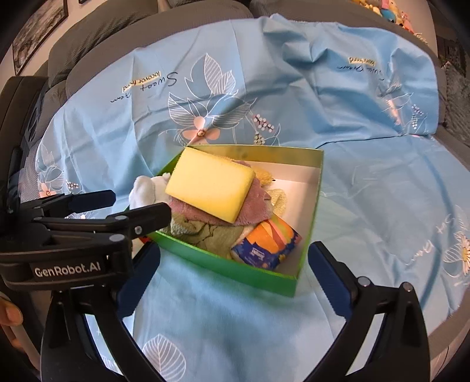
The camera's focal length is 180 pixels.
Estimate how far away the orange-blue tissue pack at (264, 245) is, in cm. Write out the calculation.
Actual span ≈ 5.3 cm
Opposite edges: (249, 231), (282, 261)
Span in pixels = √((282 − 249)² + (261 − 231)²) = 45 px
Depth = focal length × actual span / span in pixels = 180 × 5.3 / 45 = 21.2 cm
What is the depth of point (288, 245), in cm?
20.0
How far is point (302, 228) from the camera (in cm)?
24.0
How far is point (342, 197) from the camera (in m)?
0.280
